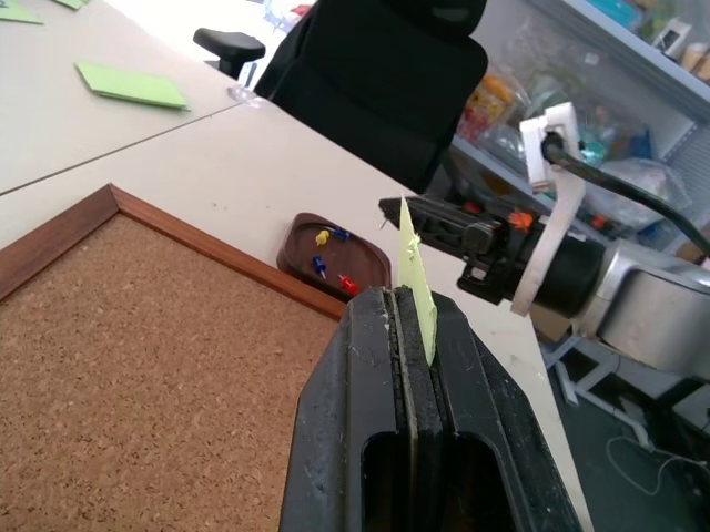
Does the camera see point (407, 285) from a shorter distance than point (181, 401)? True or false?
true

Give me the direct distance from point (253, 495) to point (424, 214). I need it in mm. Roughly is fine.
Straight line: 178 millimeters.

What's nearer the camera in this picture, point (424, 214) or point (196, 223)?
Point (424, 214) is nearer.

Would you say point (240, 67) lies more than 2000 millimeters from where the camera is? True or false?
false

I need to know: is point (253, 495) over 300 millimeters from the camera? True or false?
false

Under 90 millimeters from the camera, point (29, 256)? True or false?
false

how far is it point (196, 223) to point (240, 67)
I need it in mm. Roughly is fine.
About 762 millimeters, straight-line.

